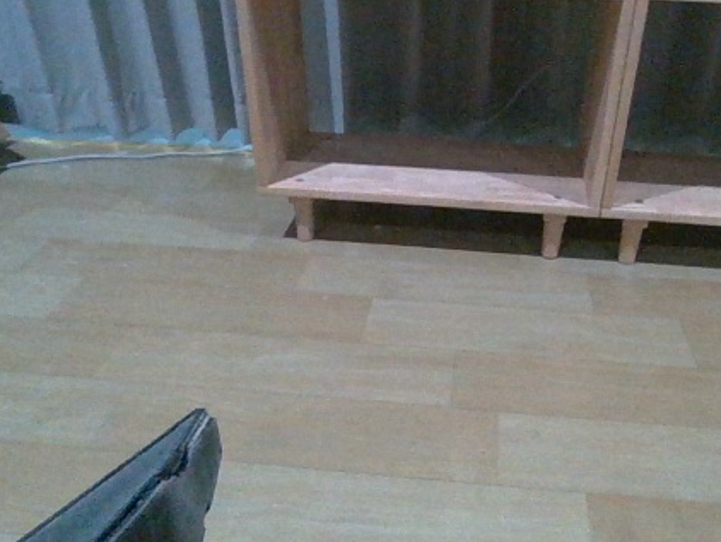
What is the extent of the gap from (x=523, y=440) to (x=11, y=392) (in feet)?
2.229

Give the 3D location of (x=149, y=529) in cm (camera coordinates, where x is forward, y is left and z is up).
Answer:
(8.2, 2.5, -3.0)

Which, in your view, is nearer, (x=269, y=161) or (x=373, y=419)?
(x=373, y=419)

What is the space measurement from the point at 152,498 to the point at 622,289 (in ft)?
3.674

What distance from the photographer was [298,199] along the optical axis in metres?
1.235

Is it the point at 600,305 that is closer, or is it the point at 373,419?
the point at 373,419

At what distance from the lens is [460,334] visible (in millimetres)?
1018

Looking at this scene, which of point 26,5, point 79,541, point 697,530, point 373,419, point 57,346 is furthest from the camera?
point 26,5

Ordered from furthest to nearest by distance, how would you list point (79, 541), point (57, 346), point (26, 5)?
point (26, 5) > point (57, 346) > point (79, 541)

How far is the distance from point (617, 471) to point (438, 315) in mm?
378

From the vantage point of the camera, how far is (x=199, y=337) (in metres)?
1.037

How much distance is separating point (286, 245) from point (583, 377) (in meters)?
0.597

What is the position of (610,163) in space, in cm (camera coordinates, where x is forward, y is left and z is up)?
(109.3, -41.2, 17.7)

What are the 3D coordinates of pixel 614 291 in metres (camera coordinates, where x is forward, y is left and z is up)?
(1.098, -0.422, -0.034)

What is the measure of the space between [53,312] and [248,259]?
1.043 feet

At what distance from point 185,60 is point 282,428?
0.936 meters

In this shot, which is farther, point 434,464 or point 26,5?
point 26,5

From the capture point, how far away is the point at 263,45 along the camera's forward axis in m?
1.137

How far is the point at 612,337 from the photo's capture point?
3.262 ft

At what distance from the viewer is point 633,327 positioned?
1.012 m

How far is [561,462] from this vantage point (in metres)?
0.793

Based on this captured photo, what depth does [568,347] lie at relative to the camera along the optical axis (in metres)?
0.979

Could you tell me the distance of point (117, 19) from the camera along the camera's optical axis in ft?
4.787
